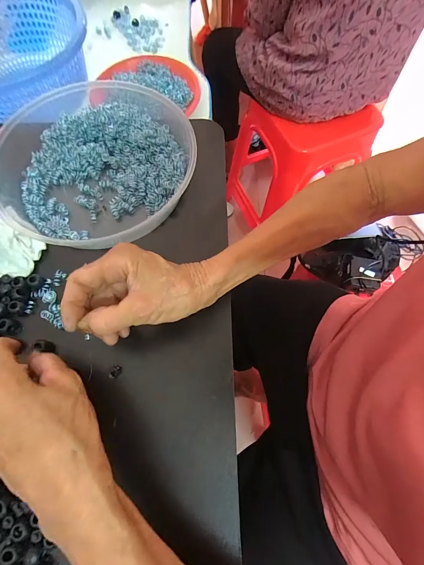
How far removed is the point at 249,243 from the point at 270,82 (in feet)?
2.062

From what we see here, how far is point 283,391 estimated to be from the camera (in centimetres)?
48.6

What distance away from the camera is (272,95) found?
0.721 m

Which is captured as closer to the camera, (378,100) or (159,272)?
(159,272)

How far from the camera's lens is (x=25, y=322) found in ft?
0.969

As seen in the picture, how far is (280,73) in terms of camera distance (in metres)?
0.659

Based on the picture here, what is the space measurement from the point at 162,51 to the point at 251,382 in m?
0.769

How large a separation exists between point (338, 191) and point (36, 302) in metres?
0.333

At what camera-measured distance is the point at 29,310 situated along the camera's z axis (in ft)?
0.963

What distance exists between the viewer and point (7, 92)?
0.448 metres

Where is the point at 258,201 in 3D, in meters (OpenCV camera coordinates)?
(0.219, -0.371, 1.319)

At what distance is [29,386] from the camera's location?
0.603 ft

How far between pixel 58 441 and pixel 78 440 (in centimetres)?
1.1

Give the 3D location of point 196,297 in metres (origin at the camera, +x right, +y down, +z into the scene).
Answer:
(-0.013, 0.013, 0.237)

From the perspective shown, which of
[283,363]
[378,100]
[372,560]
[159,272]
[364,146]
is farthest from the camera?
[364,146]

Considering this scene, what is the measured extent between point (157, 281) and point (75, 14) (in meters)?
0.588

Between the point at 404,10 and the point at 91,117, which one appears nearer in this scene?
the point at 91,117

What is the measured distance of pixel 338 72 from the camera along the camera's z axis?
2.023 ft

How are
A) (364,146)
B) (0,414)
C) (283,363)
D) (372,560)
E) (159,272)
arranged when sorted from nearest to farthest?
1. (0,414)
2. (159,272)
3. (372,560)
4. (283,363)
5. (364,146)

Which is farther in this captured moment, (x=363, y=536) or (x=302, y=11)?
(x=302, y=11)

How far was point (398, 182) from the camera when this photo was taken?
10.27 inches

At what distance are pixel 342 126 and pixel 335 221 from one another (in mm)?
653

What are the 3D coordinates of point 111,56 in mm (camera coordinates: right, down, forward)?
(-230, -516, 667)
